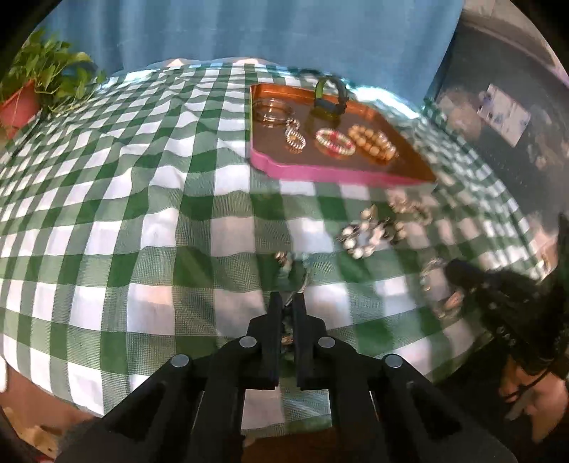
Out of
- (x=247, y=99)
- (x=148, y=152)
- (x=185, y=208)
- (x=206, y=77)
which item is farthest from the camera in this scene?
(x=206, y=77)

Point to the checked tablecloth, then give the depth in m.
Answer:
(142, 199), 0.149 m

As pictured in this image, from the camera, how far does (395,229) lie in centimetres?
18.6

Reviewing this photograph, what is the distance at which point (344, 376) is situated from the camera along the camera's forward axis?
2.29 inches

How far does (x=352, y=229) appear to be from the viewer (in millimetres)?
174

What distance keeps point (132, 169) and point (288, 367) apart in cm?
20.9

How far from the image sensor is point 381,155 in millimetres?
256

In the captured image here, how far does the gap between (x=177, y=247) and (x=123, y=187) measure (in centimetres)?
9.8

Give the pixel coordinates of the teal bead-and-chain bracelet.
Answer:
(290,270)

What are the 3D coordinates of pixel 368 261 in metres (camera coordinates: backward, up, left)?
(-0.163, -0.016, -0.066)

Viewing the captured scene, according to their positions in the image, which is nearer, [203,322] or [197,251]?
[203,322]

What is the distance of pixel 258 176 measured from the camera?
0.19 metres

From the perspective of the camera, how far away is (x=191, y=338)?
10.6 cm

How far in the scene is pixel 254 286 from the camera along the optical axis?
134mm

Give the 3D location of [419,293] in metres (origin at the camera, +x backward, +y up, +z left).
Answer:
(-0.155, -0.044, -0.113)

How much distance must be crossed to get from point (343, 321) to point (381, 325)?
0.03 meters

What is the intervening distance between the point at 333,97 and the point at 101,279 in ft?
1.45

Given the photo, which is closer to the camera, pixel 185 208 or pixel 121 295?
pixel 121 295

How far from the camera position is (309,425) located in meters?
0.09
